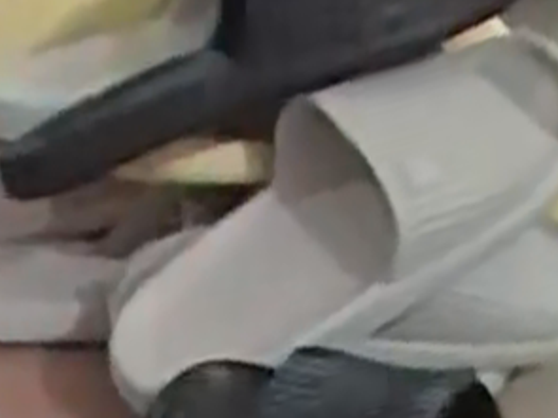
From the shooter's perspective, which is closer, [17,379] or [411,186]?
[411,186]

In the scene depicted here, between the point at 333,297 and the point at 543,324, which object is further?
the point at 543,324

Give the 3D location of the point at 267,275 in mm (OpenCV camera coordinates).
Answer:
(-6, 32, 698)

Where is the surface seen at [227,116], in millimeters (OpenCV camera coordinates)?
(-26, -46, 726)

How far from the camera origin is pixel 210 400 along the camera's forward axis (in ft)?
2.143

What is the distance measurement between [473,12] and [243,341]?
21.2 centimetres

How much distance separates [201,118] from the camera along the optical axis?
72.9cm

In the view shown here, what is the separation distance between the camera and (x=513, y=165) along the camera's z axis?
0.714m

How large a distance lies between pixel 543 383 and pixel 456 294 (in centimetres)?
12.8

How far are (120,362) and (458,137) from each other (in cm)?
19.7

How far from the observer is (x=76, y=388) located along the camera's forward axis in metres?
0.744

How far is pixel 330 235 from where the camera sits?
27.74 inches

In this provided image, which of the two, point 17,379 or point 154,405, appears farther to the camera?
point 17,379

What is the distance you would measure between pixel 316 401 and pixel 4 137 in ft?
1.002

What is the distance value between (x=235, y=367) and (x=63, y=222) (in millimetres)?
201

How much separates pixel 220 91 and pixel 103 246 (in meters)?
0.188

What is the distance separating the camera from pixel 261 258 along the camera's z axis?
70.3 centimetres

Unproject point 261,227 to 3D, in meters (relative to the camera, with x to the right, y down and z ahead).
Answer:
(-0.008, 0.009, 0.718)

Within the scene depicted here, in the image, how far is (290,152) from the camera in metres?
0.727

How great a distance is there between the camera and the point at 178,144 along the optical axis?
73.8 centimetres

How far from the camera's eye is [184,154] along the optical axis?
0.747m
